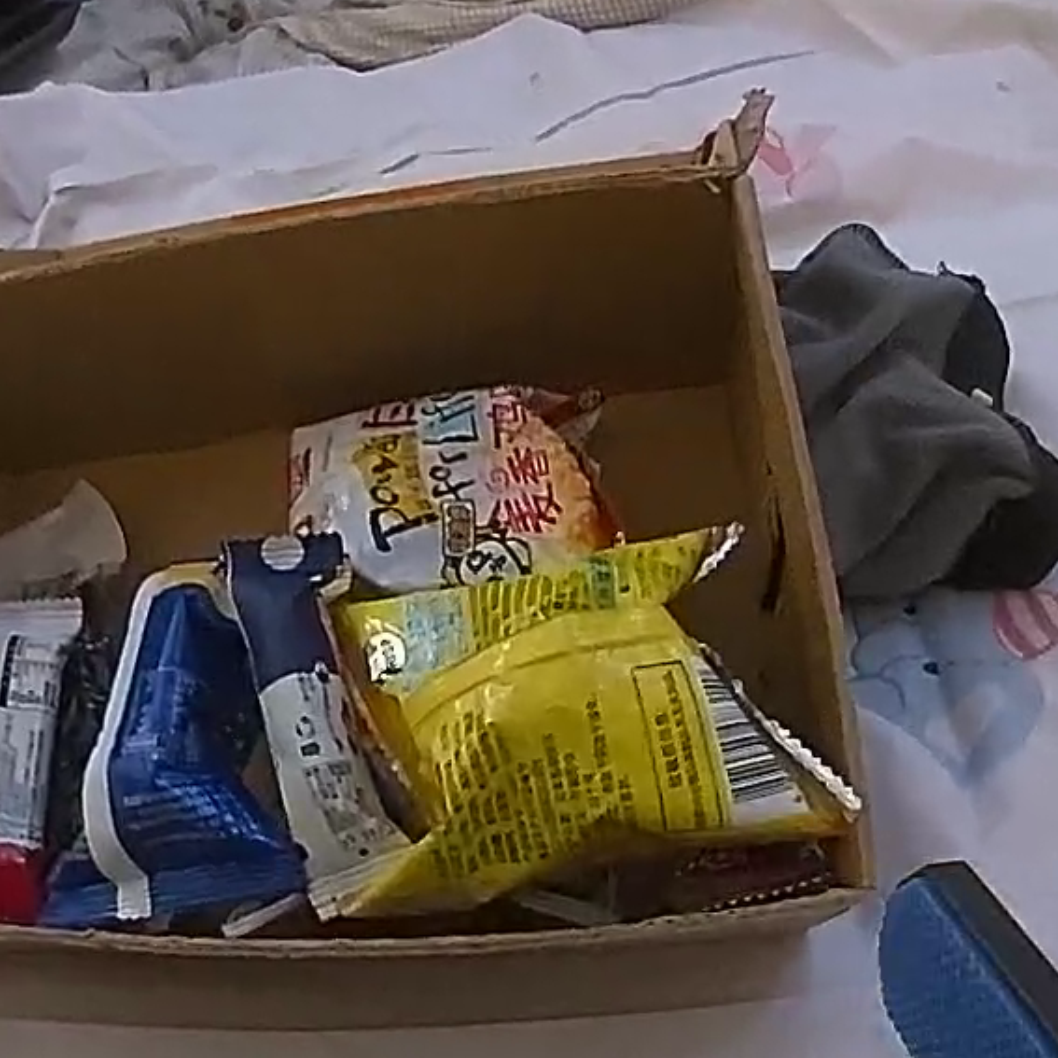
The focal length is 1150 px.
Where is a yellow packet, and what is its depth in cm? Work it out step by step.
Pixel: (596, 736)
Endpoints: (559, 615), (605, 858)
Apparent size = sqrt((605 - 559)^2 + (858 - 615)^2) = 247 px
Actual size ≈ 4.9 cm
Distance from the camera = focal length * actual size / apparent size = 1150 * 4.9 / 247 = 22.8 cm
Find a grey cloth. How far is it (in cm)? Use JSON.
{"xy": [917, 458], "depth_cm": 33.7}
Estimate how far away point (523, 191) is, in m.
0.286
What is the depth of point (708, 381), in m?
0.359
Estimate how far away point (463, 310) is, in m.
0.331
